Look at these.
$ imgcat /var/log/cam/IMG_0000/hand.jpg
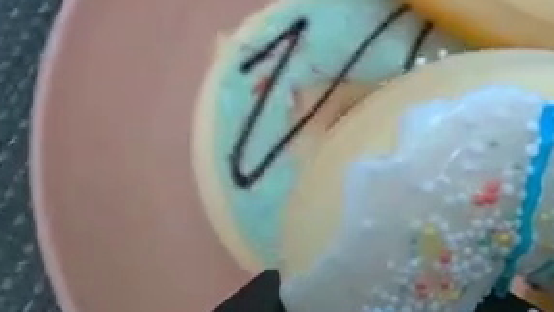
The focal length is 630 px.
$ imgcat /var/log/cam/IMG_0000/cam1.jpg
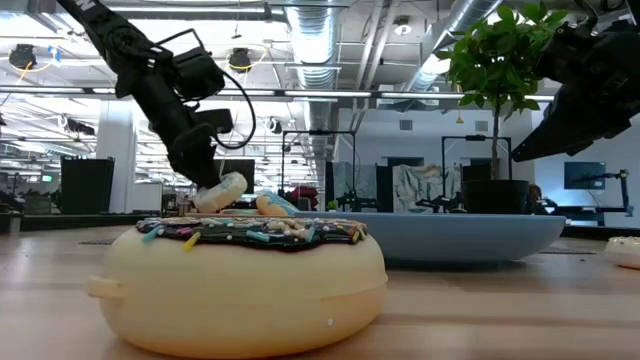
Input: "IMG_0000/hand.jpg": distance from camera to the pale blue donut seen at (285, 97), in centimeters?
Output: approximately 15.7 centimeters
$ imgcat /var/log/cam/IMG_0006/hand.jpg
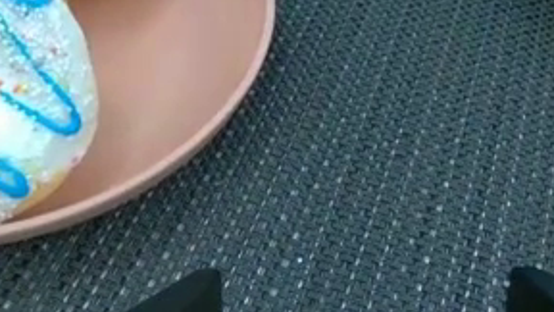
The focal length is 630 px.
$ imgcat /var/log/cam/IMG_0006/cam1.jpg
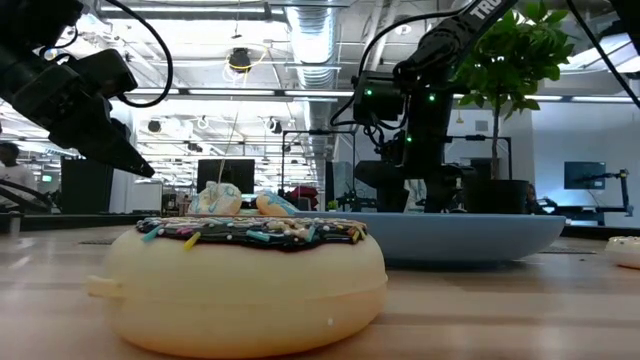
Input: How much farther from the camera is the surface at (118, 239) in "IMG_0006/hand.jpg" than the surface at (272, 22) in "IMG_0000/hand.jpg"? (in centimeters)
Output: 2.5 centimeters
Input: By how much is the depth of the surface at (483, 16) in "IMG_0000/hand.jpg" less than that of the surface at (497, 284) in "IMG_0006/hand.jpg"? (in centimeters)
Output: 5.5 centimeters
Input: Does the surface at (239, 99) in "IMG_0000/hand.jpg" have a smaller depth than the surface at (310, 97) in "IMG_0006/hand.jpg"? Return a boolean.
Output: true
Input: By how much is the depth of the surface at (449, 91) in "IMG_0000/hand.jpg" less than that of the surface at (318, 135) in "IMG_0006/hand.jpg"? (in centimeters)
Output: 13.3 centimeters
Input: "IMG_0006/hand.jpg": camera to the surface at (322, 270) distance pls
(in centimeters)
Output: approximately 18.4 centimeters
